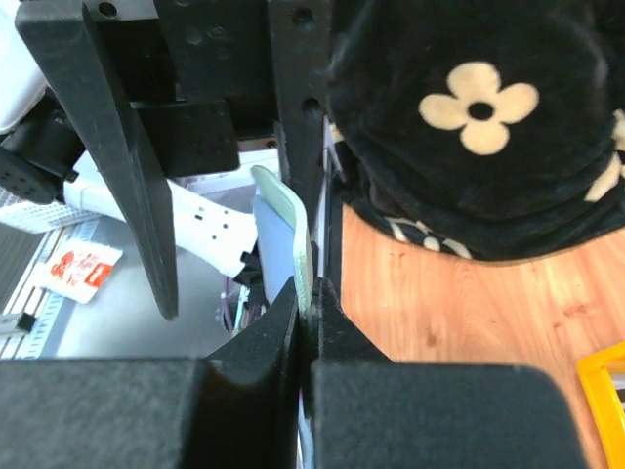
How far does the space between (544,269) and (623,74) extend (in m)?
0.23

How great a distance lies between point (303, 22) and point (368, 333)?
440mm

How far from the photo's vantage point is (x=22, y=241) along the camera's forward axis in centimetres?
229.7

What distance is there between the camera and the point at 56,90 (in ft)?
0.48

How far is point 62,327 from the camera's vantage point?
0.69m

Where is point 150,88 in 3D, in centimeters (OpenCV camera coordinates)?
(-6.7, -6.0, 17.5)

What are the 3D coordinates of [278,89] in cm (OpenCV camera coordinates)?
(-1.2, -5.4, 15.8)

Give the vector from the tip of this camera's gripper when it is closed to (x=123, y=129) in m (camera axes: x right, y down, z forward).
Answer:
(-0.069, -0.057, 0.006)

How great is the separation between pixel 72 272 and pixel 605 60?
840mm

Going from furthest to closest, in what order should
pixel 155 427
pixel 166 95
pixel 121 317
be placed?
pixel 121 317, pixel 166 95, pixel 155 427

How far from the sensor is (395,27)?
37.2cm

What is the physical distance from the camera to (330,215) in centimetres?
66.8

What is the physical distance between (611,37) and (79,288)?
82.4 centimetres

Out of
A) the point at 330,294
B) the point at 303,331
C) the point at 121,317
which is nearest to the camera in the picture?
the point at 303,331

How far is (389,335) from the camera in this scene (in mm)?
521

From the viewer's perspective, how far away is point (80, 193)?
41.9cm

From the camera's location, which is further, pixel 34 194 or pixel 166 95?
pixel 34 194

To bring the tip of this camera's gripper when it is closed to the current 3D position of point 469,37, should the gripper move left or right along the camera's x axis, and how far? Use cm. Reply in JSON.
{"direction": "right", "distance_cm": 13.8}

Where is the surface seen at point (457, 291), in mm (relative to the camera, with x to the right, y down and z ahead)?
(185, 73, 528)

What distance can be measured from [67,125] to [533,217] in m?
0.52

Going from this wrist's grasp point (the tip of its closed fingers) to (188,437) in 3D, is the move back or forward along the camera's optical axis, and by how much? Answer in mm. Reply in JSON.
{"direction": "back", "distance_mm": 116}

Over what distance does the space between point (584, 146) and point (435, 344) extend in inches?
10.96

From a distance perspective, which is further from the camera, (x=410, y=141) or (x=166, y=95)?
(x=410, y=141)

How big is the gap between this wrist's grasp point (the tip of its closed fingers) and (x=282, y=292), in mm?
26

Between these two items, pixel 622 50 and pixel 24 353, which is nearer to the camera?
pixel 622 50

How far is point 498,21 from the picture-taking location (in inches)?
13.77

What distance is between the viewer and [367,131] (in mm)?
507
